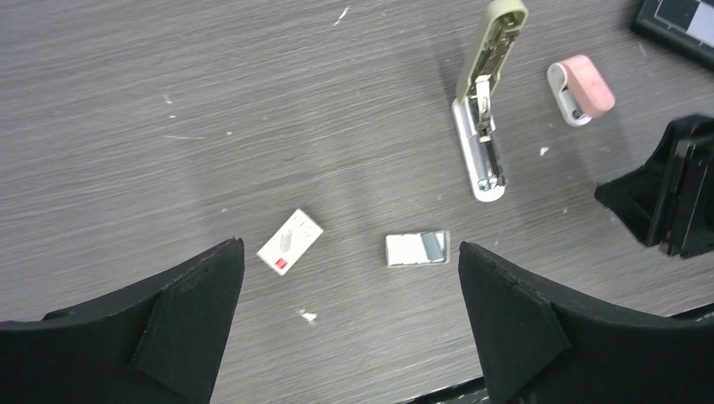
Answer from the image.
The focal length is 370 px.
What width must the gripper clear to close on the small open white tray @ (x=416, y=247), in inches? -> roughly 1.2 inches
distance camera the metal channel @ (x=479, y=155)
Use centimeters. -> It's 33.6 centimeters away.
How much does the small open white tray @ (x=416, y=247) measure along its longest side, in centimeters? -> It's about 6.1 centimeters long.
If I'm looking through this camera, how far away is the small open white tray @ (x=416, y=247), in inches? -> Maybe 13.3 inches.
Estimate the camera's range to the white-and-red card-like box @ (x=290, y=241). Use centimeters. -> The depth is 32.5 centimeters.
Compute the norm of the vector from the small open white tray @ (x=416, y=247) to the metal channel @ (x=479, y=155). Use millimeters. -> Looks like 104 millimeters.
